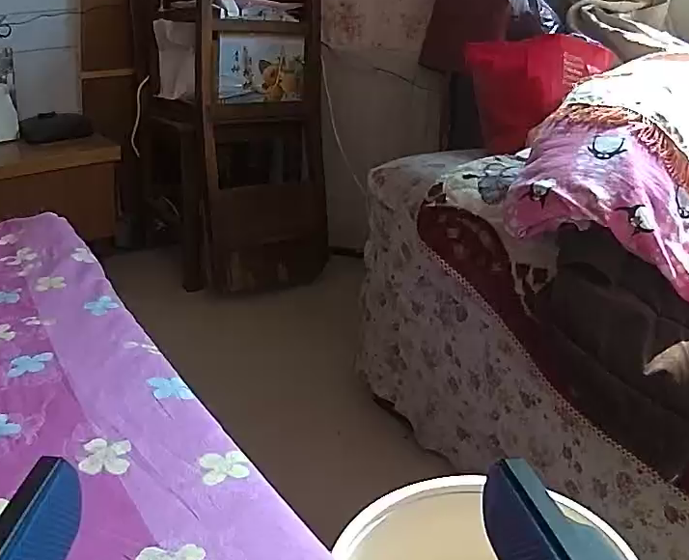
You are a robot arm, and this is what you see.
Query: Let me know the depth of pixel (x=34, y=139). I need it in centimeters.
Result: About 149.9 centimeters
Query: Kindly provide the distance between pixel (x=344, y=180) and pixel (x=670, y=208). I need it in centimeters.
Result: About 122.2 centimeters
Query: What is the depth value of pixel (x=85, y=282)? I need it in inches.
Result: About 24.1 inches
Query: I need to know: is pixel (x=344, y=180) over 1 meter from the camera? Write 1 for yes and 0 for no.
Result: 1
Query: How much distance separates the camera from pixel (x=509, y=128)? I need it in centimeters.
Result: About 106.4 centimeters
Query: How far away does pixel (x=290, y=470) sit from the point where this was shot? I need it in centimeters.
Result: About 100.4 centimeters
